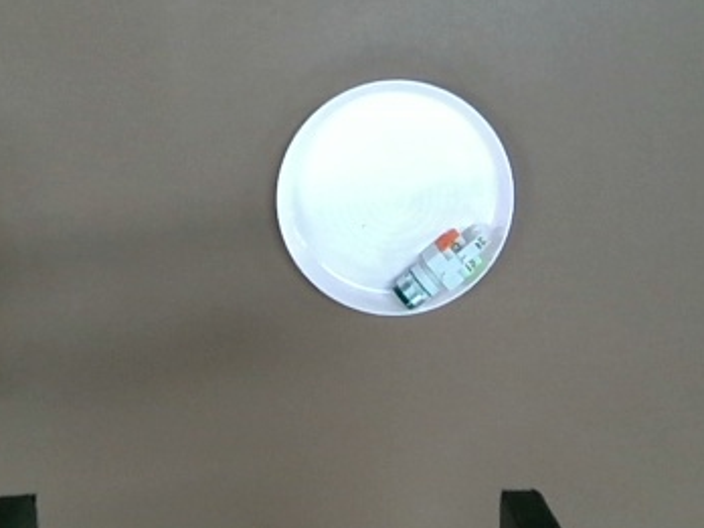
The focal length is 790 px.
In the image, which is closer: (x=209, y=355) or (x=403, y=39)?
(x=403, y=39)

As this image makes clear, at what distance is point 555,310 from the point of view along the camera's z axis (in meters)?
0.650

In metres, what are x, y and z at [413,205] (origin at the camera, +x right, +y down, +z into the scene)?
(0.049, -0.047, 0.625)

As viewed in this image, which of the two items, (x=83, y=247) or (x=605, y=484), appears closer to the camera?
(x=83, y=247)

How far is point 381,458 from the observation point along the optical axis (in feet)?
2.212

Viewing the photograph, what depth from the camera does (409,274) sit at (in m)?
0.616

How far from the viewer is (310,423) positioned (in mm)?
666

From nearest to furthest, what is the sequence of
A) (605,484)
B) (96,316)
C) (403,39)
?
(403,39)
(96,316)
(605,484)

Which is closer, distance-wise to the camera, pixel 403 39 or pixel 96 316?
pixel 403 39

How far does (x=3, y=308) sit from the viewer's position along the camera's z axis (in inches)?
25.06

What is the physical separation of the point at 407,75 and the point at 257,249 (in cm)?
18.2

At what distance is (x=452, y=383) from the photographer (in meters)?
0.661

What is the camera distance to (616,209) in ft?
2.077

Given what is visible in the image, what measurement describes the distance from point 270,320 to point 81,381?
0.167 metres

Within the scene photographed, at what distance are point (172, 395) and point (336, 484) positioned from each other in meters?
0.159

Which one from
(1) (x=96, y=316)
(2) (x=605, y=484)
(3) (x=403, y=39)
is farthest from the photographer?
(2) (x=605, y=484)

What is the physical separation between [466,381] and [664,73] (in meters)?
0.292

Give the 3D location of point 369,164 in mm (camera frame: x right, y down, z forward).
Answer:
(13, -79, 617)

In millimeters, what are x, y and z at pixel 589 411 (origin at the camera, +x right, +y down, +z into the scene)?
(199, 123, 671)

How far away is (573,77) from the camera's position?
60.9cm

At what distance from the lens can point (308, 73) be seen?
23.72 inches

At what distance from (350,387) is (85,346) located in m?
0.223

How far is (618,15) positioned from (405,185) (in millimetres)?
209
